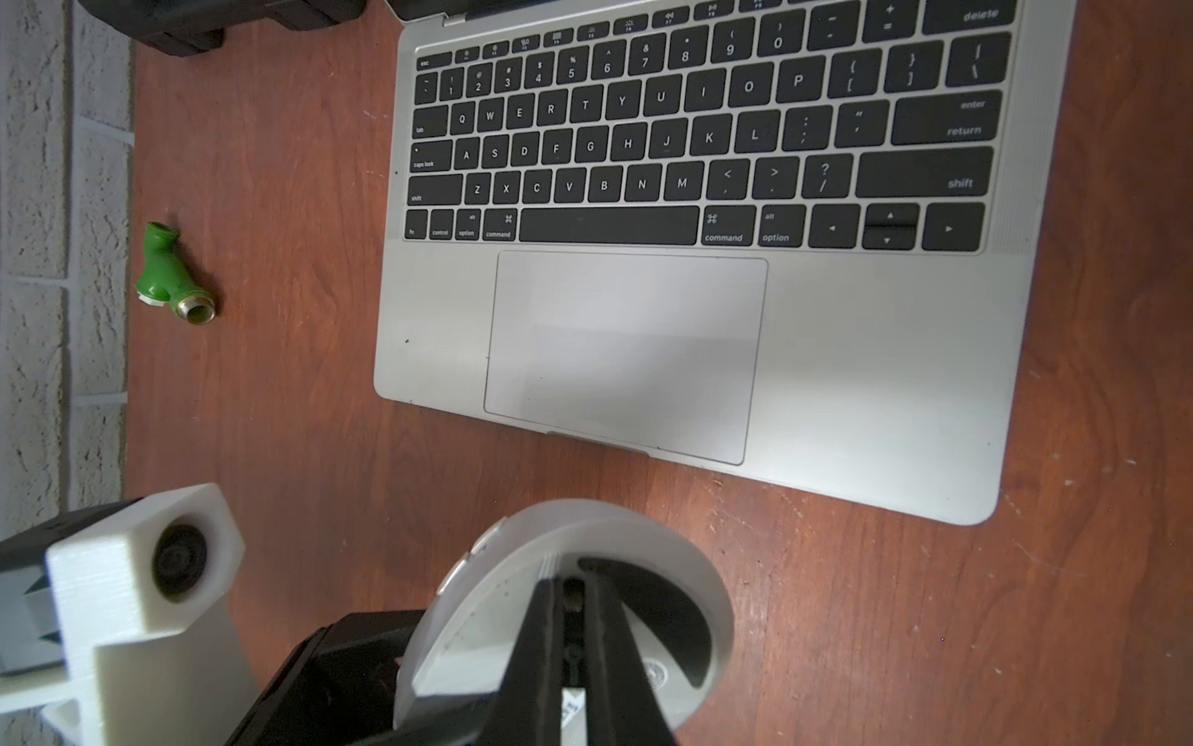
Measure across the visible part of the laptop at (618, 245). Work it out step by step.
Physical span ≈ 30.9 cm
Endpoints: (385, 236), (1033, 262)
Apparent span = sqrt((1033 - 385)^2 + (262 - 236)^2) = 649 px
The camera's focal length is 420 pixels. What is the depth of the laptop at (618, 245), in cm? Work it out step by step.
Depth = focal length * physical span / apparent span = 420 * 30.9 / 649 = 20.0 cm
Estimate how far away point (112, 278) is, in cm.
43.1
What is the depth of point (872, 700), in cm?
17.6
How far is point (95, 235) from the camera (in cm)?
41.7
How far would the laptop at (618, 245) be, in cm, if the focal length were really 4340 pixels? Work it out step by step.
Depth = focal length * physical span / apparent span = 4340 * 30.9 / 649 = 206.6 cm
